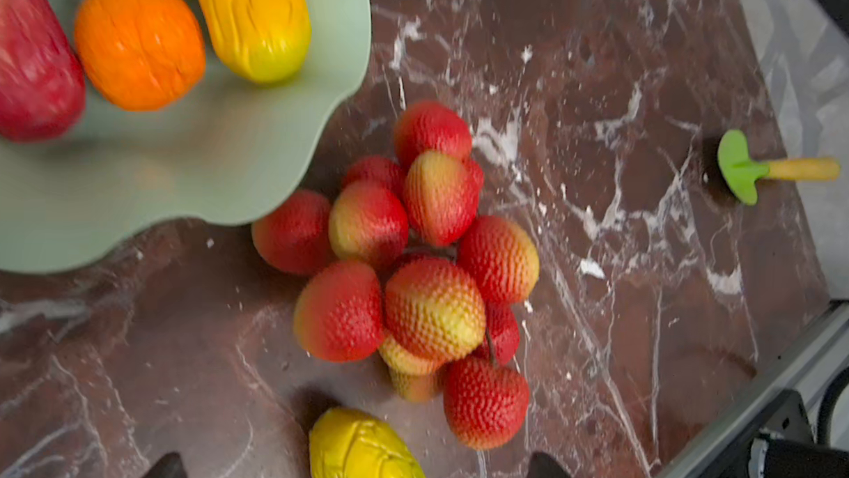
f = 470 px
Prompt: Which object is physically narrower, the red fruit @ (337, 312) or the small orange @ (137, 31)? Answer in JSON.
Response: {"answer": "red fruit"}

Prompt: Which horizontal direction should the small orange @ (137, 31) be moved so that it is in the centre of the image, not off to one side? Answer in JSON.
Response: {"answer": "right"}

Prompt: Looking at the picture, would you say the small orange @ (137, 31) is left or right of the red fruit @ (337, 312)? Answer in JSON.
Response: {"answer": "left"}

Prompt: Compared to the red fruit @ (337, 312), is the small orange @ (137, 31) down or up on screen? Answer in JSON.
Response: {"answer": "up"}

